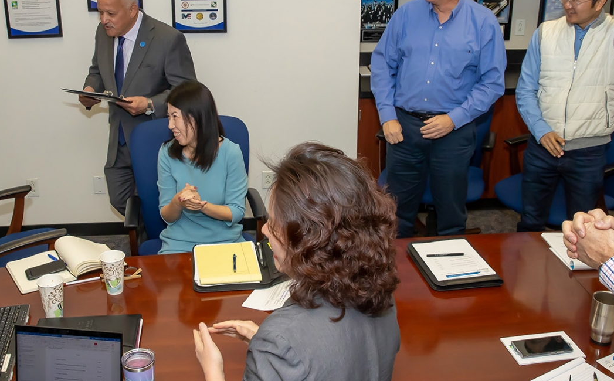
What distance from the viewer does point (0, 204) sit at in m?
4.27

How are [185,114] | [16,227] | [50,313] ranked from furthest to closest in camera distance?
[16,227] > [185,114] > [50,313]

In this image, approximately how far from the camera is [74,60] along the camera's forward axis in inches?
157

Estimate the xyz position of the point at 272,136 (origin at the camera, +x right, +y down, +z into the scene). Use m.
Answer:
(-0.23, -0.36, 4.28)

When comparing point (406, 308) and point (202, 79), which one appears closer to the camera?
point (406, 308)

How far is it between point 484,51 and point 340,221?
246cm

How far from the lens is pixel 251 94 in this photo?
4.17 meters

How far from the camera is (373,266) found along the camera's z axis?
1.22 m

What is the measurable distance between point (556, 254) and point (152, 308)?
144 cm

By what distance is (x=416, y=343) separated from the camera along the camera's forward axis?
6.15 feet

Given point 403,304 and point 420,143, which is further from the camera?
point 420,143

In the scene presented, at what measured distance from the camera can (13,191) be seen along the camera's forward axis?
3053 millimetres

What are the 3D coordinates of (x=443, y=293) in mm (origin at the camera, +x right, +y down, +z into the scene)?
(437, 334, 2146)

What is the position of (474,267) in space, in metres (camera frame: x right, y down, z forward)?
(0.57, 0.26, 2.27)

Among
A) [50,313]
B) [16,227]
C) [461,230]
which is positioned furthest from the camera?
[461,230]

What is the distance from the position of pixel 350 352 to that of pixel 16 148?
3.58 metres

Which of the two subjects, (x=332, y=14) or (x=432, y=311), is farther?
(x=332, y=14)

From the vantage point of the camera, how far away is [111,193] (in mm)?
3647

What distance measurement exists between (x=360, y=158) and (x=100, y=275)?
1222mm

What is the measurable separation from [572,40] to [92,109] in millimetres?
2815

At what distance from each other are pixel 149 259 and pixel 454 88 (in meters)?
1.87

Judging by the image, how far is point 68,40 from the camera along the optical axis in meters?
3.95

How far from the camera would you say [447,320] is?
1987mm
